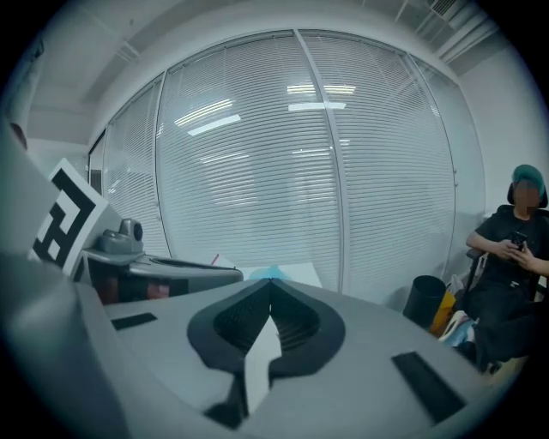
Guess how far point (174, 285) is from the lens. Measure in m. Use a full sentence. Answer: Measured from the camera, point (174, 285) is 0.070 m away.
How far is point (162, 165) from me, looking through this camera? Measure in m. Use a full sentence. Answer: The distance between the lens and point (162, 165) is 0.653 m.
Estimate how far from the lens point (330, 122) is. Measure in m. Use a full sentence. Answer: The distance between the lens and point (330, 122) is 0.516 m.
